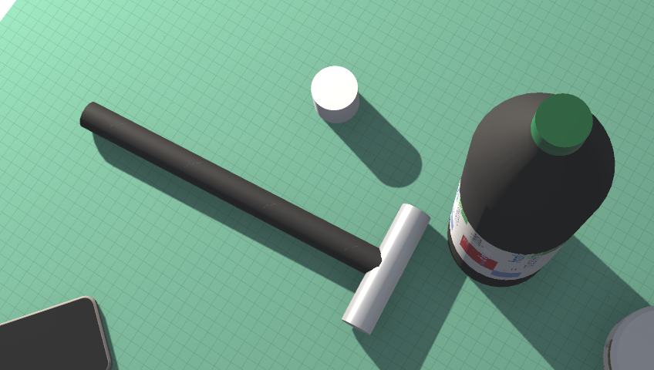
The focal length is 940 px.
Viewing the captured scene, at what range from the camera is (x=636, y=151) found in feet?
2.64

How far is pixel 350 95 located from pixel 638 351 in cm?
31.0

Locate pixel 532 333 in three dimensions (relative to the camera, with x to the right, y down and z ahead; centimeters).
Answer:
(16.9, 12.2, 77.3)

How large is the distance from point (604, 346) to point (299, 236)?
0.868ft

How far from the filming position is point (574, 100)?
1.630ft

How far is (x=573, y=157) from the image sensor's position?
51.6 centimetres

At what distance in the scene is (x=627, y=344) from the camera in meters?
0.73

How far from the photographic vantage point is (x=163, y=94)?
848 mm

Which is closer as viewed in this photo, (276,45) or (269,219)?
(269,219)

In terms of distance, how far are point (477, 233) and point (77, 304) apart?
35.9 centimetres

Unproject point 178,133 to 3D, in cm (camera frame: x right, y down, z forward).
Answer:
(-13.3, -4.6, 83.8)

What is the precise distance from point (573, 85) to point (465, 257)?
20.0 centimetres

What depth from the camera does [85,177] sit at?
833 mm

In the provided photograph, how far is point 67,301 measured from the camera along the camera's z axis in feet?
2.62

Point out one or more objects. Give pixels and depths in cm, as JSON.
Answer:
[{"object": "cylinder", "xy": [335, 94], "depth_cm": 79.9}, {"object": "bottle", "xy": [527, 186], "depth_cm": 53.5}]

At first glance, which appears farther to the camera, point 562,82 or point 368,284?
point 562,82

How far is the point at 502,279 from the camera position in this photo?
0.74 m
